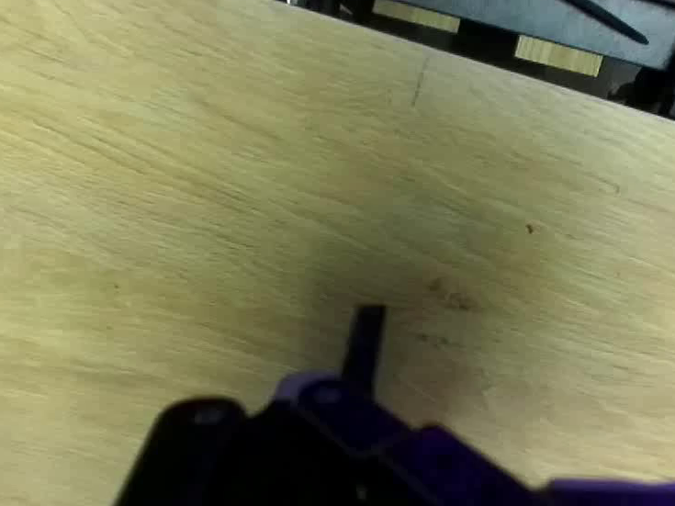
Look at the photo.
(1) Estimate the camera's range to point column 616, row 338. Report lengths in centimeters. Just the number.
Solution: 35.0
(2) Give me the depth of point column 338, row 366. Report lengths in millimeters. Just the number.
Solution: 379
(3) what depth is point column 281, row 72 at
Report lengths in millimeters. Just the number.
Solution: 343
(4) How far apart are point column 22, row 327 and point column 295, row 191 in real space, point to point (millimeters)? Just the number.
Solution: 176
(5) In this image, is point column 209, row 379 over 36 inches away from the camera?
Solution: no
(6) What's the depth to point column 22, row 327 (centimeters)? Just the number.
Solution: 40.4
